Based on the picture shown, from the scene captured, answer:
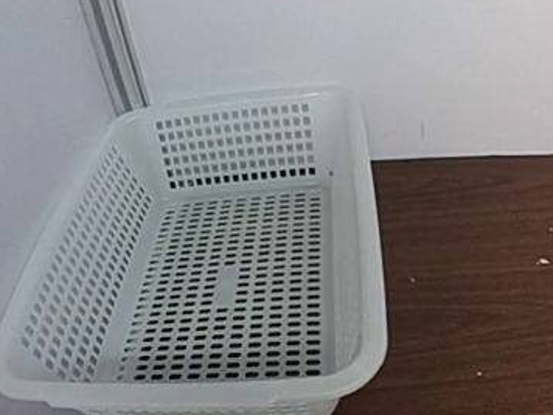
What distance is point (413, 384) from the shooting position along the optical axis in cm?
36.5

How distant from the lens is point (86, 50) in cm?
49.4

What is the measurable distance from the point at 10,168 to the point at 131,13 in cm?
22.7

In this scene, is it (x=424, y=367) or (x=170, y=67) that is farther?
(x=170, y=67)

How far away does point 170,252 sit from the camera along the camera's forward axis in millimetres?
517

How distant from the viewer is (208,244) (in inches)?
20.24

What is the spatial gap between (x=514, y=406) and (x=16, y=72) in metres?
0.463

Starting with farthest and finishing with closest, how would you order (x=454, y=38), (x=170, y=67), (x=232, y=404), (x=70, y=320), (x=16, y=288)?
1. (x=170, y=67)
2. (x=454, y=38)
3. (x=70, y=320)
4. (x=16, y=288)
5. (x=232, y=404)

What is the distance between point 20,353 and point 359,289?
0.239 m

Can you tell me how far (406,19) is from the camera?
49.2 centimetres

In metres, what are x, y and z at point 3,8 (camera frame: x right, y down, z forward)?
(-0.215, -0.159, 0.358)

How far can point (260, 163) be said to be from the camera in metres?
0.560

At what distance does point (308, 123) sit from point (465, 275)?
8.66 inches

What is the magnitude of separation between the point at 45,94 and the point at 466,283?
40.4 centimetres

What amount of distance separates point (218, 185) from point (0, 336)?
0.992 feet

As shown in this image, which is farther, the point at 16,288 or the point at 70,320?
the point at 70,320

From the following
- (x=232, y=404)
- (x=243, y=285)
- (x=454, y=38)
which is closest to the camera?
(x=232, y=404)

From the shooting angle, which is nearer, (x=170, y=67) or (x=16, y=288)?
(x=16, y=288)

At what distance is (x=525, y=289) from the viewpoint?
41.4 cm

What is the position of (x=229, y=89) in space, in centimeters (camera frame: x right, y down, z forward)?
(-5.3, -12.9, 56.1)

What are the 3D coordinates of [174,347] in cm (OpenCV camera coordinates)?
(-8.7, 11.5, 42.3)

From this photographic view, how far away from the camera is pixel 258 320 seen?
428 mm

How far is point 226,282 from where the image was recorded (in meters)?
0.471
